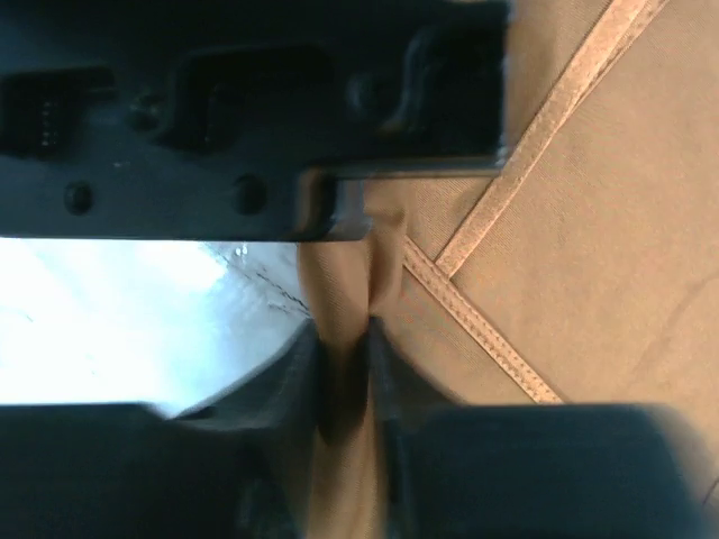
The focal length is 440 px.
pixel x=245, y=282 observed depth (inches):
5.9
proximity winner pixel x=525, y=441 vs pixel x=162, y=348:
pixel x=525, y=441
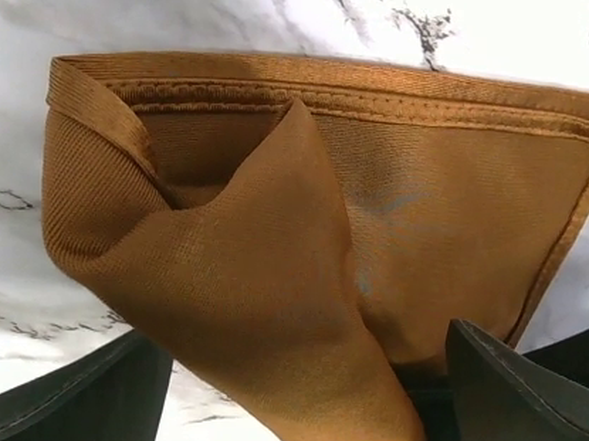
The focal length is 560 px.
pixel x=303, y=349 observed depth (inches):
5.3
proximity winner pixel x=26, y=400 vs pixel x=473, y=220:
pixel x=26, y=400
